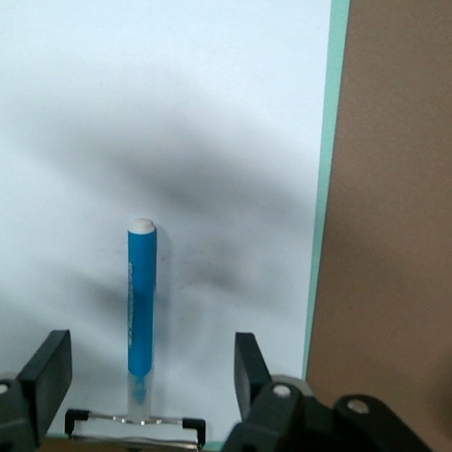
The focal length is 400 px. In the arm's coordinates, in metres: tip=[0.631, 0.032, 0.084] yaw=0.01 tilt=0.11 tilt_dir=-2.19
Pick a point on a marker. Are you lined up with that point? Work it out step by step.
Marker: at (140, 303)
Going straight down, the gripper lands at: (171, 274)
Gap right in the picture ≈ -0.017 m
Gap up in the picture ≈ -0.014 m
Picture right, in the arm's axes = (cos(yaw), sin(yaw)) = (cos(0.01), sin(0.01)) = (1.000, 0.010)
Picture up, in the arm's axes = (-sin(yaw), cos(yaw)) = (-0.010, 1.000)
Move = gap right × picture right + gap up × picture up = -0.017 × (1.000, 0.010) + (-0.014) × (-0.010, 1.000) = (-0.017, -0.014) m
Target = tip + move = (0.631, 0.032) + (-0.017, -0.014) = (0.614, 0.018) m
Distance to move = √((-0.017)² + (-0.014)²) = 0.022 m
Lined up (within 0.02 m)? 0.022 ≥ 0.02, so no
